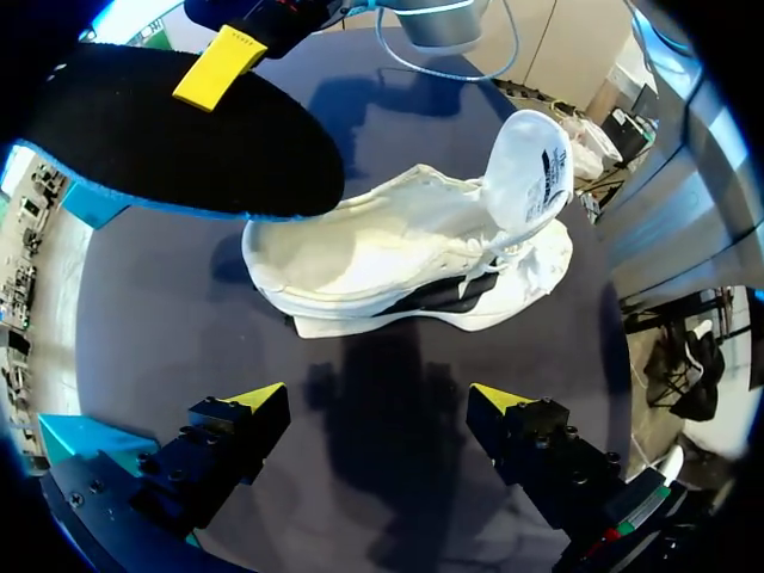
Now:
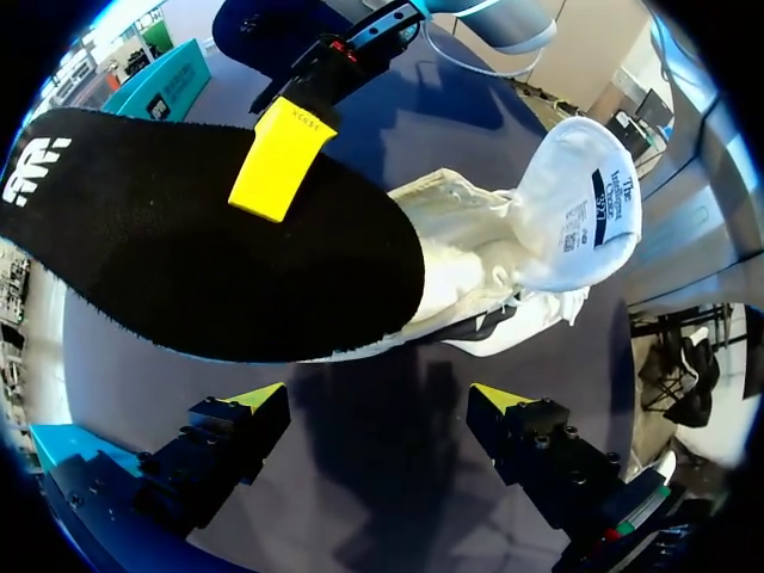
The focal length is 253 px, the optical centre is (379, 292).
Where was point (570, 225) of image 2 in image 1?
[530, 200]
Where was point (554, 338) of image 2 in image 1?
[544, 322]
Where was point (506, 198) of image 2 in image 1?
[477, 185]
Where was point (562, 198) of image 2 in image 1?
[523, 179]
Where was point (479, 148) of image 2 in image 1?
[467, 149]
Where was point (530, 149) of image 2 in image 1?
hidden
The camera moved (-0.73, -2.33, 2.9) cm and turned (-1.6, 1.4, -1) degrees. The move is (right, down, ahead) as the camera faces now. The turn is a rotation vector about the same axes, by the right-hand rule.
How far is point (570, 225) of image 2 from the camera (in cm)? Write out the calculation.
Match in image 1: (530, 200)
Lens distortion: too large to triangulate
Depth by eye ≈ 9.3 cm
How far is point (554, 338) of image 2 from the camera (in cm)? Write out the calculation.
Match in image 1: (544, 322)
Lens distortion: too large to triangulate
Depth by eye ≈ 20.7 cm
